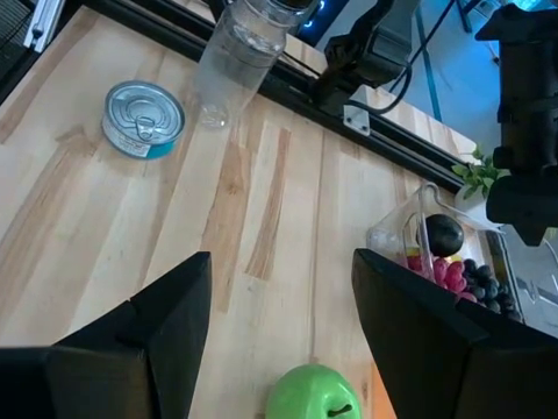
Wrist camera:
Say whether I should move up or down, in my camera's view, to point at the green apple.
Down
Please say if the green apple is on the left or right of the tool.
Right
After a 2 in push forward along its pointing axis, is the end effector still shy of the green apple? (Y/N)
Y
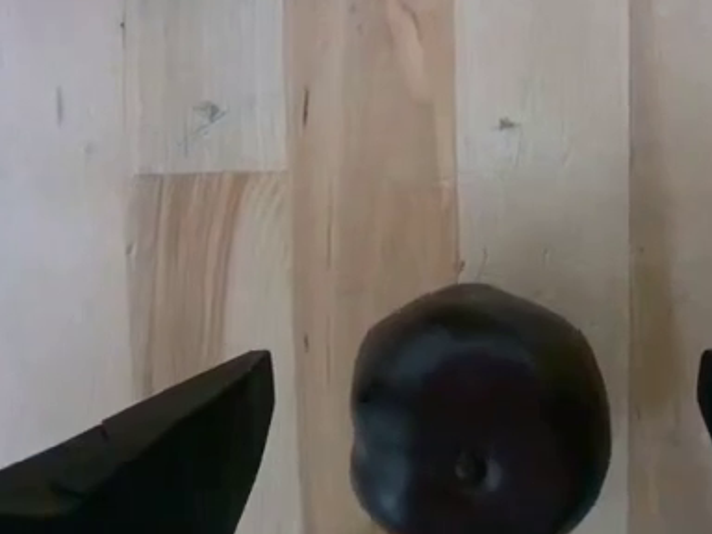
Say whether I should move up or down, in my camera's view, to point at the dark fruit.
Down
